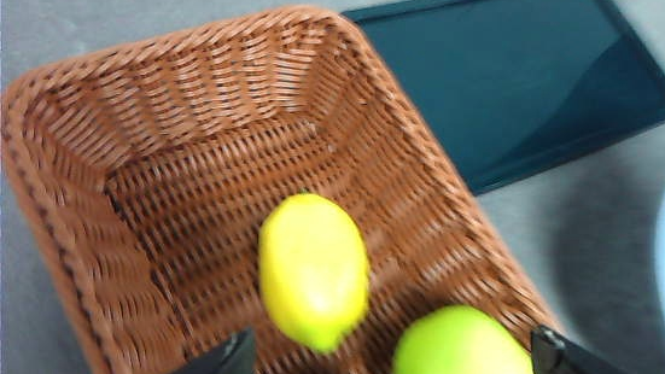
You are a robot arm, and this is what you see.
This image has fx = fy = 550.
Pushing the brown wicker basket @ (181, 101) from its right side in the image, would it travel toward the middle or the edge of the photo?
Answer:
the edge
For someone looking through this camera's viewfinder, is the brown wicker basket @ (181, 101) on their right or left?
Answer:
left
